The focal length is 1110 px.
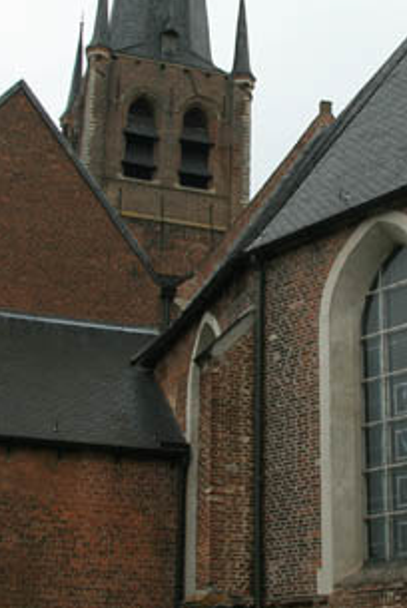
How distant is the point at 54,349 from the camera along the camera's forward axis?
752 inches

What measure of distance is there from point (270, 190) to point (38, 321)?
4.97m

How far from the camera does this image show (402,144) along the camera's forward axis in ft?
42.4

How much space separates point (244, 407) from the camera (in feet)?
44.3

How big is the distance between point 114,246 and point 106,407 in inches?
190

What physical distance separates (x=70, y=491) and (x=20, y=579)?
1371 millimetres

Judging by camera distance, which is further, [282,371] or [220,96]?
[220,96]

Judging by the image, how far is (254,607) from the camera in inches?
500

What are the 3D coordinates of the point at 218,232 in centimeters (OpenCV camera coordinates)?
(52, -243, 3753)

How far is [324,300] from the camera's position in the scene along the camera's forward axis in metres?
12.8

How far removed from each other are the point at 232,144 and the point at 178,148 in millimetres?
1976

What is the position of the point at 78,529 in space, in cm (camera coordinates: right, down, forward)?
(-172, 313, 1558)

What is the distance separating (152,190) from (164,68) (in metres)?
4.80

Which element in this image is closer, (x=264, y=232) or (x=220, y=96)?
(x=264, y=232)

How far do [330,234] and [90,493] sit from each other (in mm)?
5439

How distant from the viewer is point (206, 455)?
13298 mm

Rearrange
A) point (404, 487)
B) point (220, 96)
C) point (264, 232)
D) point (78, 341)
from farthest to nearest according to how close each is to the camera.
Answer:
point (220, 96) > point (78, 341) > point (264, 232) > point (404, 487)

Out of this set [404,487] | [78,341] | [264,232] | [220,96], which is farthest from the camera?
[220,96]

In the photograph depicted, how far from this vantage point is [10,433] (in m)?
15.5

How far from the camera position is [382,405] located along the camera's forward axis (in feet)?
40.0

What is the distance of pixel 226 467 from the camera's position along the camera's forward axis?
13.2m

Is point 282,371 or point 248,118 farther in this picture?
point 248,118

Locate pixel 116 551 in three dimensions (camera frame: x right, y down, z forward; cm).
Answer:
(-121, 346, 1568)
